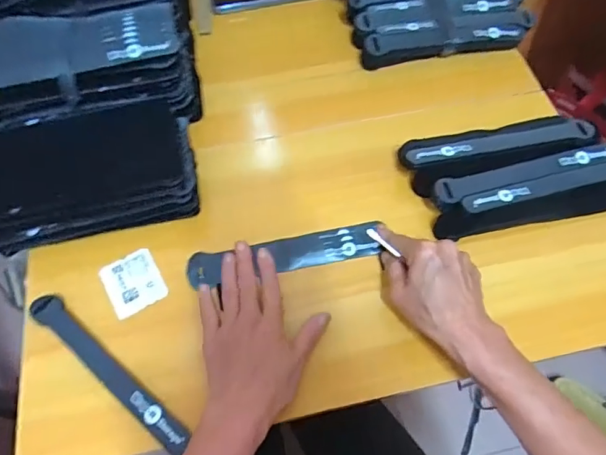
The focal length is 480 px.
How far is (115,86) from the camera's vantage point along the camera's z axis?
1.556 feet

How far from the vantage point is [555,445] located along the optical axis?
0.328 m

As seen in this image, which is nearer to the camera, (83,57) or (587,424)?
(587,424)

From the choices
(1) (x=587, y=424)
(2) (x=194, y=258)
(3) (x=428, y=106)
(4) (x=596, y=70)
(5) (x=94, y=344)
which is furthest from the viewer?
(4) (x=596, y=70)

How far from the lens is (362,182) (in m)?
0.552

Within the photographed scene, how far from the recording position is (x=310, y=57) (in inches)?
24.02

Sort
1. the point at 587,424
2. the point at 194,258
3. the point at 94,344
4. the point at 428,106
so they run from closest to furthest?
the point at 587,424, the point at 94,344, the point at 194,258, the point at 428,106

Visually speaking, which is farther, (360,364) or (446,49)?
(446,49)

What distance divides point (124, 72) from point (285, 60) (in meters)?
0.219

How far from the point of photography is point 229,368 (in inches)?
14.46

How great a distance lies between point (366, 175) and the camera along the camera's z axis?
21.77 inches

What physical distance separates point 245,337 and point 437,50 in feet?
1.374

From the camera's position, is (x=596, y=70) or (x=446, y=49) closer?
(x=446, y=49)

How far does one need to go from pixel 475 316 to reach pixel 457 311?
0.052ft

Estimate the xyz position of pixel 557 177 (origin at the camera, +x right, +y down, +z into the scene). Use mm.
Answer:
(255, -50, 480)

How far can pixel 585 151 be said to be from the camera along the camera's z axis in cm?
48.8

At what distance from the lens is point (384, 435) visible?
19.43 inches

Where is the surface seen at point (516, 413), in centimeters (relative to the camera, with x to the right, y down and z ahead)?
(15.4, 13.5, 34.6)

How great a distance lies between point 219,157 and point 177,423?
0.294 meters

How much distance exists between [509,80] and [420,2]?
149mm

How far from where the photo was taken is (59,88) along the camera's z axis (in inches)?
18.19

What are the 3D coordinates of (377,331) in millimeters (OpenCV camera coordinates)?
(70, 97, 447)

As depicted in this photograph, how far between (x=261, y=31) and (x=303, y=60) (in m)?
0.078
